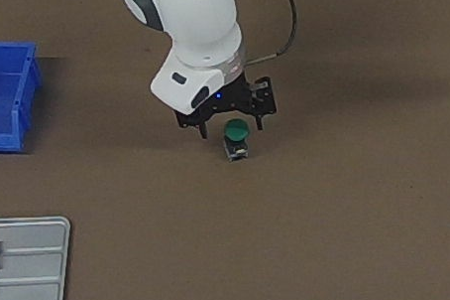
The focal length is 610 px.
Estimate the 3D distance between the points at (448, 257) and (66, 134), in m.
0.629
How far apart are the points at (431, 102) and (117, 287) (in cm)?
60.6
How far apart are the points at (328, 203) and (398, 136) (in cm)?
17.9
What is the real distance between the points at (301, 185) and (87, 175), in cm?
34.2
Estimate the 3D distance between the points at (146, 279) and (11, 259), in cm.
19.9
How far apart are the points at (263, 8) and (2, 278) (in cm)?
66.2
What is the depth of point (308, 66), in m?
1.109
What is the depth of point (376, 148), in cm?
101.2
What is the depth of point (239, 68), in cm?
78.1
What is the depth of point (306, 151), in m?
1.006
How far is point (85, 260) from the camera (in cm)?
89.3
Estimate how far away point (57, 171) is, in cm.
97.5
